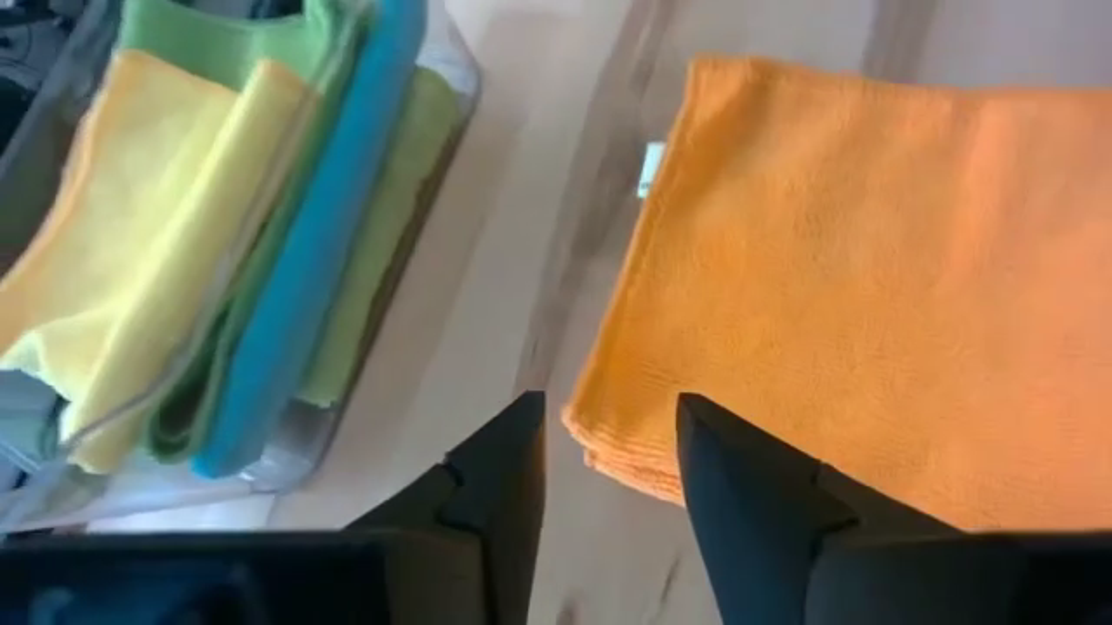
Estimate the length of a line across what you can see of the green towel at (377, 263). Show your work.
Actual size ≈ 15.1 cm
Opposite edges: (326, 405), (443, 80)
Apparent size = √((443 - 326)² + (405 - 80)²) = 345 px
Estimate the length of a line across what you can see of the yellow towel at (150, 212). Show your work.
Actual size ≈ 13.8 cm
Opposite edges: (61, 392), (216, 83)
Apparent size = √((216 - 61)² + (392 - 83)²) = 346 px
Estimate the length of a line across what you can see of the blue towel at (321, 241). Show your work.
Actual size ≈ 2.3 cm
Opposite edges: (290, 229), (348, 252)
Apparent size = √((348 - 290)² + (252 - 229)²) = 62 px
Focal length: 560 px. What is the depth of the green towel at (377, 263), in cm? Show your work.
Distance = focal length · actual size / apparent size = 560 · 15.1 / 345 = 24.5 cm
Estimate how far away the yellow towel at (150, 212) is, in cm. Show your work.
Distance = focal length · actual size / apparent size = 560 · 13.8 / 346 = 22.3 cm
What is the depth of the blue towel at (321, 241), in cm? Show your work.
Distance = focal length · actual size / apparent size = 560 · 2.3 / 62 = 20.8 cm
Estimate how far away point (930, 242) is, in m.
0.179
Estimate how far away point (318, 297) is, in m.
0.219
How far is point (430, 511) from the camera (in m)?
0.062
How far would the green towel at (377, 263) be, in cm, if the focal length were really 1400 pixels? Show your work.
Distance = focal length · actual size / apparent size = 1400 · 15.1 / 345 = 61.3 cm
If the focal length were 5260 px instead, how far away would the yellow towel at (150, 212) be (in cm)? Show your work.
Distance = focal length · actual size / apparent size = 5260 · 13.8 / 346 = 209.8 cm
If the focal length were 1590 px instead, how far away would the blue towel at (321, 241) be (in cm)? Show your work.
Distance = focal length · actual size / apparent size = 1590 · 2.3 / 62 = 59.0 cm
